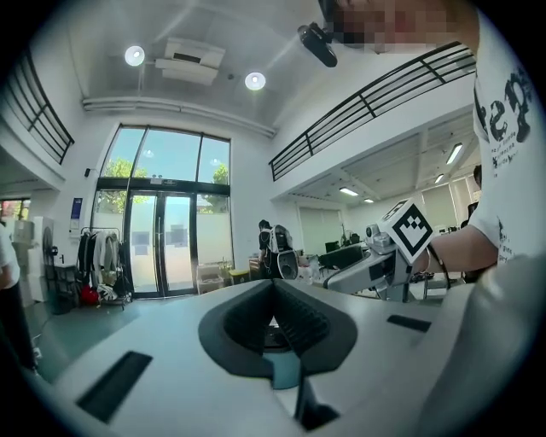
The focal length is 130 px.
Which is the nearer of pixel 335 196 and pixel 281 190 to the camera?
pixel 281 190

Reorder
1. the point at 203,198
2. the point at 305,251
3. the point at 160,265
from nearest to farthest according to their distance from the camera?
the point at 160,265 < the point at 203,198 < the point at 305,251

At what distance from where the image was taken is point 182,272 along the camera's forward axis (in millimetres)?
2988

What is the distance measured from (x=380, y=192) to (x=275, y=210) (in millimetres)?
5946

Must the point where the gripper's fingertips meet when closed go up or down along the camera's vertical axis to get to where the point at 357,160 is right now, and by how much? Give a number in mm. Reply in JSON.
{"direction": "up", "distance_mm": 1665}

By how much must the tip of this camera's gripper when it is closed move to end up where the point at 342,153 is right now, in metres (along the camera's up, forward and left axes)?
(1.586, 2.572, -1.639)

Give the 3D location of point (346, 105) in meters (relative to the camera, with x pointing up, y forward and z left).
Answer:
(2.922, 2.457, -1.910)

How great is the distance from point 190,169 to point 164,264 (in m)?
2.971

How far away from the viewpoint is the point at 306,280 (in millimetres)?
3673

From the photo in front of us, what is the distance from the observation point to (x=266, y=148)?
5.279 m

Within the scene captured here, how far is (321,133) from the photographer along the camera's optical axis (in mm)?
3313

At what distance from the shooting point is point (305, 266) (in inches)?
167.54

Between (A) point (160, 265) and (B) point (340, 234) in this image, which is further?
(B) point (340, 234)

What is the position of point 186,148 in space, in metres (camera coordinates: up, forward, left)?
(2.356, 3.638, 2.994)

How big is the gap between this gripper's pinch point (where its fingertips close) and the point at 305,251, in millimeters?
5815

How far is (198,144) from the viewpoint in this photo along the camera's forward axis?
12.842ft

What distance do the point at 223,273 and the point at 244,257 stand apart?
2.718 feet

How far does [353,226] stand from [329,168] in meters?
6.650

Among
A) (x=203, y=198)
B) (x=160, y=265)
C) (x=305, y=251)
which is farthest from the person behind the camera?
(x=305, y=251)

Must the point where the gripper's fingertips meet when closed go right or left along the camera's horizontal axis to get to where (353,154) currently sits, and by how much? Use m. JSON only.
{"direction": "right", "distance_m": 1.797}

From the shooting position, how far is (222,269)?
342.6 cm

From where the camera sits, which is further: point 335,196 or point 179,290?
point 335,196

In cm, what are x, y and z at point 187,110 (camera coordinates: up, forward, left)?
(361.8, 312.1, 291.5)

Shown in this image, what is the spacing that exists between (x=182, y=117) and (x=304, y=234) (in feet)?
22.018

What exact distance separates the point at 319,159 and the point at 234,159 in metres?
2.953

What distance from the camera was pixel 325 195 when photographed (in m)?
5.596

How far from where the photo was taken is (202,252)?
3390 millimetres
